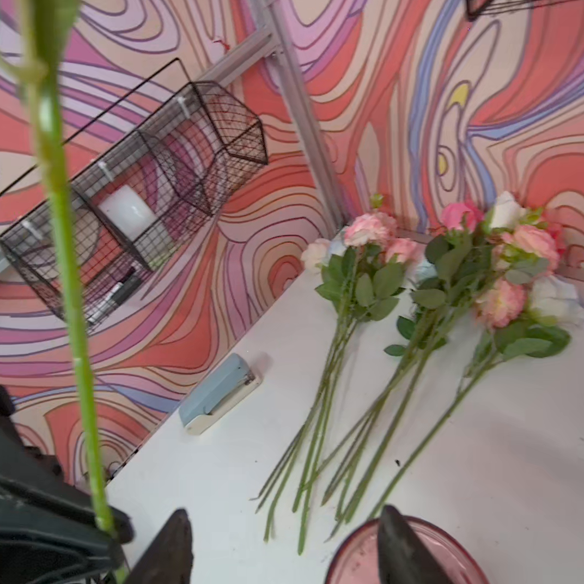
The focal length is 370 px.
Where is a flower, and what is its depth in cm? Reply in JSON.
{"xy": [554, 306], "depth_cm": 46.8}
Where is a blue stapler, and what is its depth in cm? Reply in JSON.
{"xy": [231, 381], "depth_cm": 61.6}
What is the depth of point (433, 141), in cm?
60.0
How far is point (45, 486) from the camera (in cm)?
15.0
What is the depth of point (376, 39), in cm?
55.0
